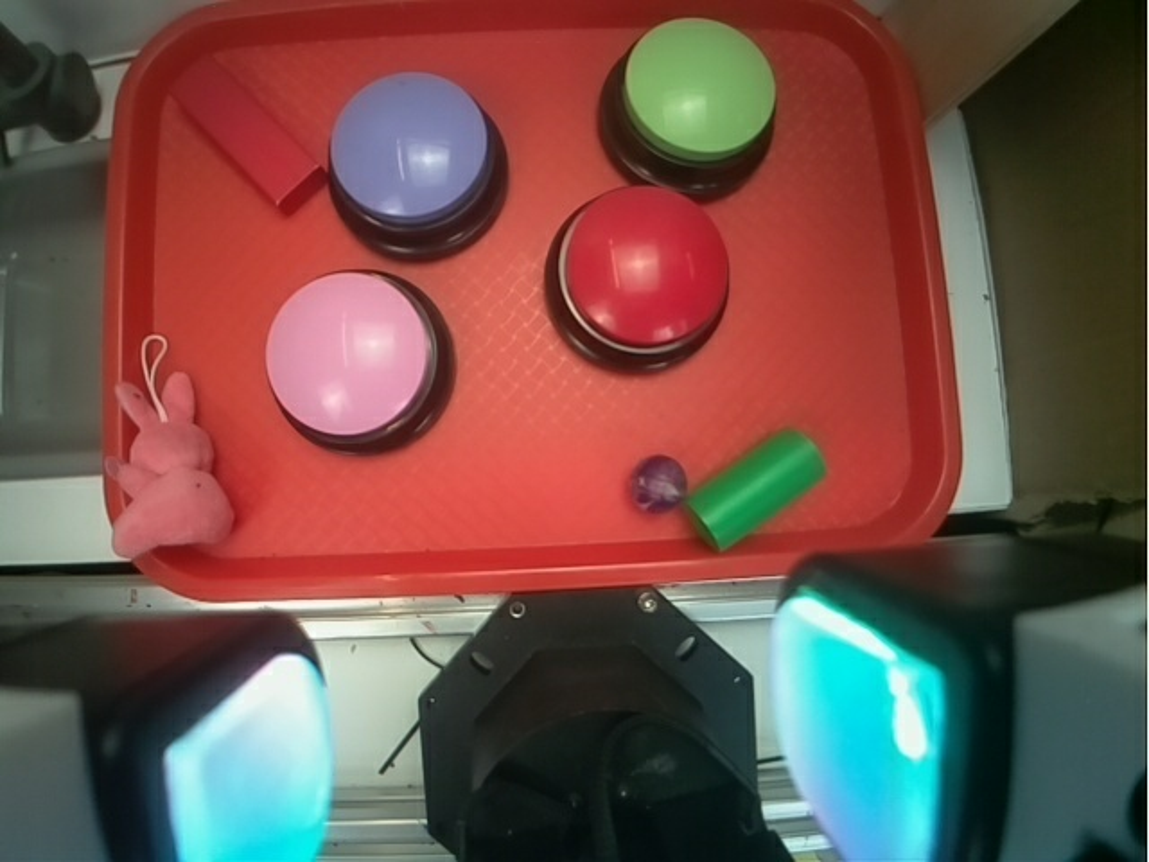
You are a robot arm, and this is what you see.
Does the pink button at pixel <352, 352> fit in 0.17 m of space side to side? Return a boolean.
true

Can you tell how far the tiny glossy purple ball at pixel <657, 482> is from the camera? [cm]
26.2 cm

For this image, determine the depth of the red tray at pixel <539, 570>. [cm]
27.0 cm

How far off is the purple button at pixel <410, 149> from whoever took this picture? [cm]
25.8 cm

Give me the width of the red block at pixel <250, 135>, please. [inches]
1.2 in

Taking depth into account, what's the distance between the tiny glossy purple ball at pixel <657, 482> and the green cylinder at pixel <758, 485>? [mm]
45 mm

